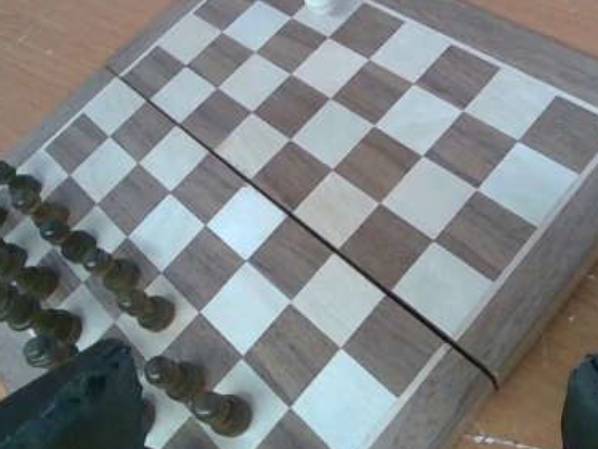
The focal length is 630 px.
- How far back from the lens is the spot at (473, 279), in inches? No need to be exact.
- 10 inches
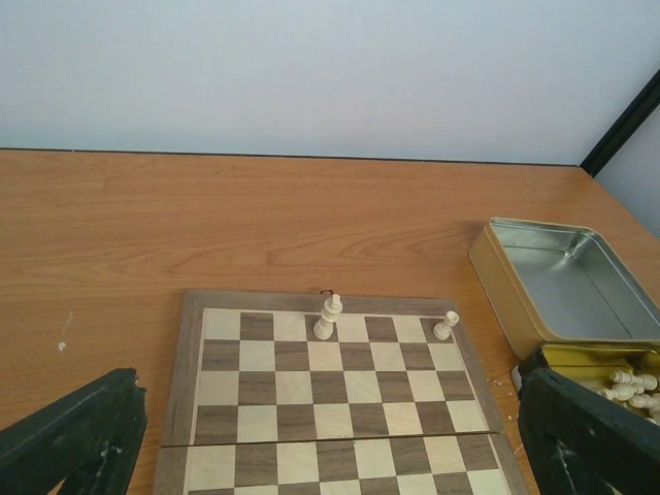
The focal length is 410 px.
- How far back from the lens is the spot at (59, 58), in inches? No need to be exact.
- 18 inches
